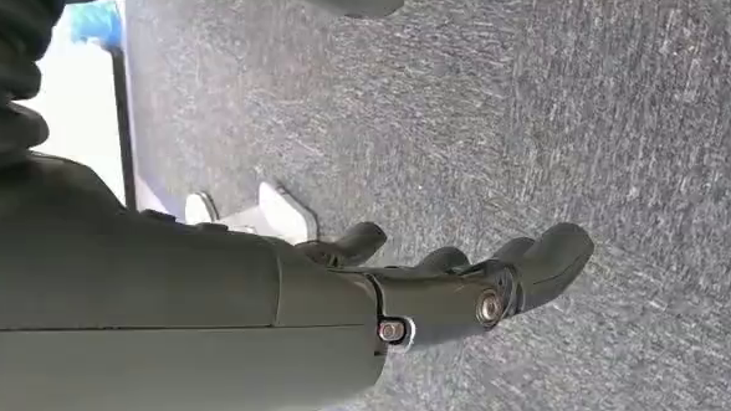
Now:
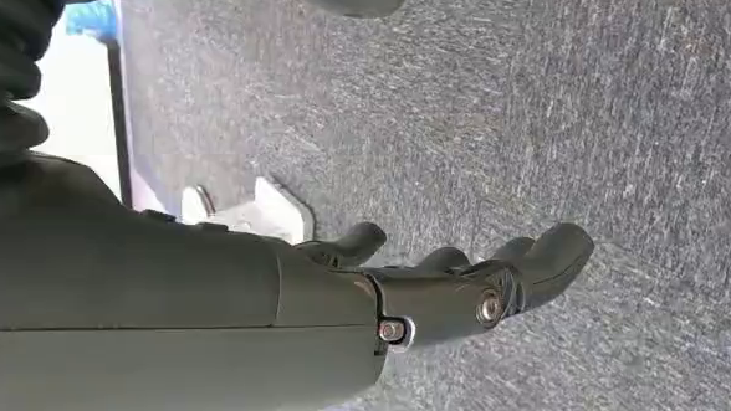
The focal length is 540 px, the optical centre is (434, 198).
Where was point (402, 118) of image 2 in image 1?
[405, 123]
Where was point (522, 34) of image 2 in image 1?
[525, 37]
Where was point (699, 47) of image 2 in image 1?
[701, 50]
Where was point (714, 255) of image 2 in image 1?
[719, 258]
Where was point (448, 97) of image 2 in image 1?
[450, 101]
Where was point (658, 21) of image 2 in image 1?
[660, 24]
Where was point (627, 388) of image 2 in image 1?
[633, 391]
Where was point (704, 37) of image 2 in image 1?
[706, 40]
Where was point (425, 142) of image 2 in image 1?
[429, 146]
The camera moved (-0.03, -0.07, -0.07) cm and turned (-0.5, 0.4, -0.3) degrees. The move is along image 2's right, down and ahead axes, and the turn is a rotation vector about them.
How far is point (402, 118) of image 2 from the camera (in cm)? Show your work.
Match in image 1: (405, 123)
Lens distortion: small
With the camera's turn undone = (405, 123) rotated by (0.5, -0.4, 0.3) degrees = (402, 118)
Disparity in x = 402 − 402 = 0 px, too small to triangulate
Estimated depth ≈ 99.8 cm
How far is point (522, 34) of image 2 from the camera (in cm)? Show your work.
Match in image 1: (525, 37)
Lens distortion: small
With the camera's turn undone = (525, 37) rotated by (0.5, -0.4, 0.3) degrees = (522, 33)
Disparity in y = 33 − 34 = -1 px, too small to triangulate
Estimated depth ≈ 75.5 cm
